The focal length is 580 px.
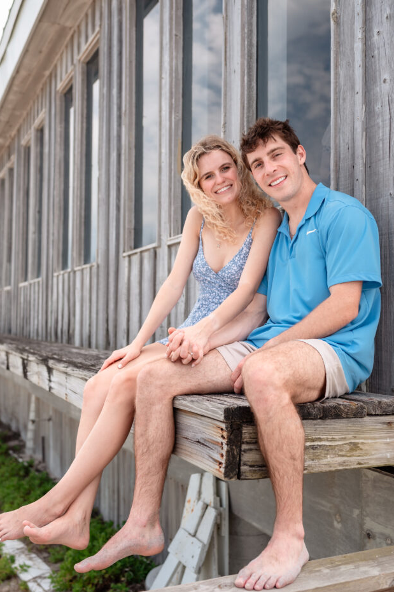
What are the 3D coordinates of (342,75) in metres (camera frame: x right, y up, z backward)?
(0.59, 0.89, -2.33)

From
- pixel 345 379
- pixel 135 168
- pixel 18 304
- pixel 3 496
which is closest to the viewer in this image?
pixel 345 379

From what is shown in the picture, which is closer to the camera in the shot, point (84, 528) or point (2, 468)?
point (84, 528)

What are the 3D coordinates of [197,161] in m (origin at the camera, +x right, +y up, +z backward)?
(0.00, 0.59, -2.54)

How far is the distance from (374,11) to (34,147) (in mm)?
6524

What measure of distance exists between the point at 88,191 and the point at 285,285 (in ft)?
12.7

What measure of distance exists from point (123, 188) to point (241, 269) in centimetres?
241

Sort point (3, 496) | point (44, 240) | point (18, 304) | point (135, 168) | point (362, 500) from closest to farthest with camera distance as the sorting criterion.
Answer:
point (362, 500) → point (135, 168) → point (3, 496) → point (44, 240) → point (18, 304)

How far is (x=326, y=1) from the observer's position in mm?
2520

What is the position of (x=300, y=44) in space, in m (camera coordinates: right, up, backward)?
(0.49, 1.19, -2.73)

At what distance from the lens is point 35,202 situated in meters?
7.90

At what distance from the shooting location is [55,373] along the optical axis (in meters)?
3.61

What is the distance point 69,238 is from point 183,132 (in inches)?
115

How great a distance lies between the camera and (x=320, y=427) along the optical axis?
68.6 inches

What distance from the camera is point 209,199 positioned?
253 centimetres

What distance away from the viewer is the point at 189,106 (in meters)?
3.84

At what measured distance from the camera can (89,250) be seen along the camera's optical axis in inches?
224

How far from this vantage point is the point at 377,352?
2174mm

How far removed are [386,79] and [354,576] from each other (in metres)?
1.67

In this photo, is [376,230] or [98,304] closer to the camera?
[376,230]

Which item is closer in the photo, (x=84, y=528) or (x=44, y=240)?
(x=84, y=528)

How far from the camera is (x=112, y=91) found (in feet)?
16.1

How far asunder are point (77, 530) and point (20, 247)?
716cm
